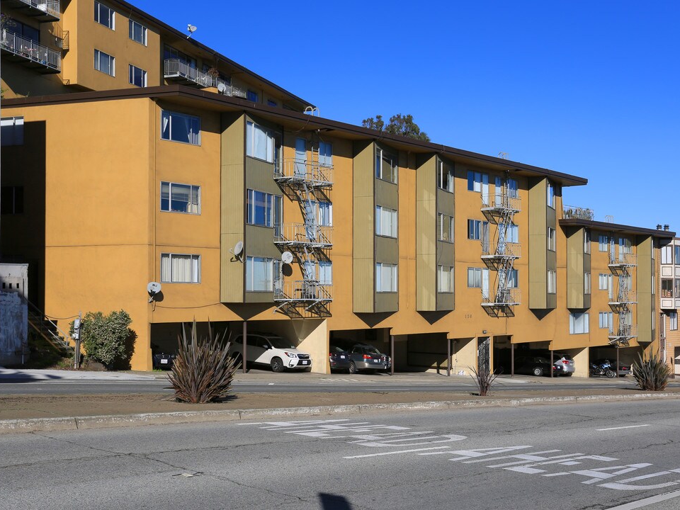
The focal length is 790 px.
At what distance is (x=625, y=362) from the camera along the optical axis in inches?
2867

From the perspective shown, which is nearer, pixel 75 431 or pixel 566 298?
pixel 75 431

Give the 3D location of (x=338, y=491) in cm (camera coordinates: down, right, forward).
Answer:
(270, -2, 902)

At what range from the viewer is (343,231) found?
137 ft

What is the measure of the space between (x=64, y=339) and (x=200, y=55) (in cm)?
2784

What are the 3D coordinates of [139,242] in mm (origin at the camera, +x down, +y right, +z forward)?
(-517, -8350, 32953)

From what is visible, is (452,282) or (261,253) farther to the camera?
(452,282)

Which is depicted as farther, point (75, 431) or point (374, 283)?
point (374, 283)

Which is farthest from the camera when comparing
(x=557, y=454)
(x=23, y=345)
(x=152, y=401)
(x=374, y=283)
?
(x=374, y=283)

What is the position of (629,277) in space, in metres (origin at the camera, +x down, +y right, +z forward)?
(1.92, 24.88, 67.83)

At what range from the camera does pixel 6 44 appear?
132 ft

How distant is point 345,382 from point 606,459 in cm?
2160

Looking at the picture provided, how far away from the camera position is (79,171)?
33.9 metres

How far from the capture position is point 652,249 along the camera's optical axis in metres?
68.7

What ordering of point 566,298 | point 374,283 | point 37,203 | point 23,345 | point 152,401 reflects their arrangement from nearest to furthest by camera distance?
point 152,401 → point 23,345 → point 37,203 → point 374,283 → point 566,298

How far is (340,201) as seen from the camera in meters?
41.5

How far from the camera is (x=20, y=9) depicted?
41.4m

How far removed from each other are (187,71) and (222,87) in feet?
36.5

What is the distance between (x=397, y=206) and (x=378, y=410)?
1083 inches

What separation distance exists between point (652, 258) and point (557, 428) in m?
57.7

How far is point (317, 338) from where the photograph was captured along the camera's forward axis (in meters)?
40.3

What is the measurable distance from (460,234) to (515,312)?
804cm

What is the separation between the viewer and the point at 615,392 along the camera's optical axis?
27358mm
